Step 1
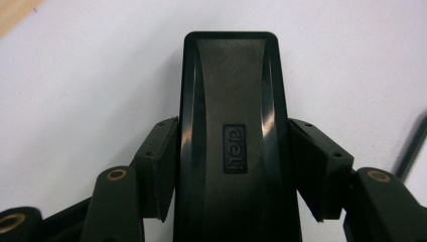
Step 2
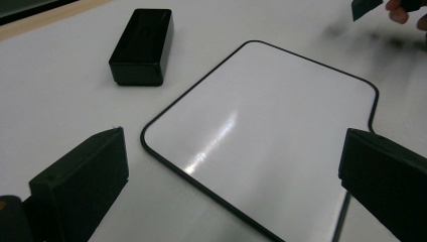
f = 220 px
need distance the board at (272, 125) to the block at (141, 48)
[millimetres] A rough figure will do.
152

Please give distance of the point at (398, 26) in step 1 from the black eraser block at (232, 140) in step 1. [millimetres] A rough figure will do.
155

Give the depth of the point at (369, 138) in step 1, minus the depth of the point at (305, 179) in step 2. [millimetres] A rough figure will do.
-32

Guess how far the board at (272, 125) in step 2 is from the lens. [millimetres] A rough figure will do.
193

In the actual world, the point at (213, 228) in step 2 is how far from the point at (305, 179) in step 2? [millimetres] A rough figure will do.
76

